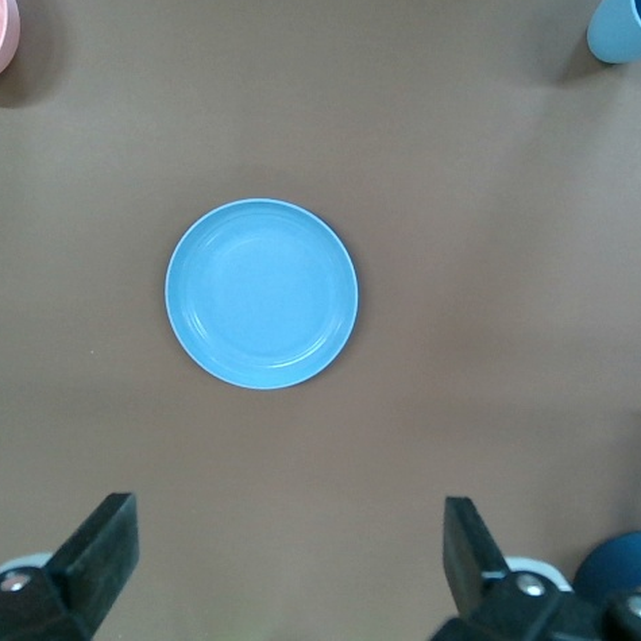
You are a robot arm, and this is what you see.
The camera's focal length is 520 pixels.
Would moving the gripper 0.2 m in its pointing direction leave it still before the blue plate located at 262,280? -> Yes.
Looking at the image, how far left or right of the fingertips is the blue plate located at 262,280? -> Left 0.057 m.
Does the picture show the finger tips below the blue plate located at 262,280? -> Yes.
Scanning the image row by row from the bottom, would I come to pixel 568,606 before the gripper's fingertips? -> Yes.
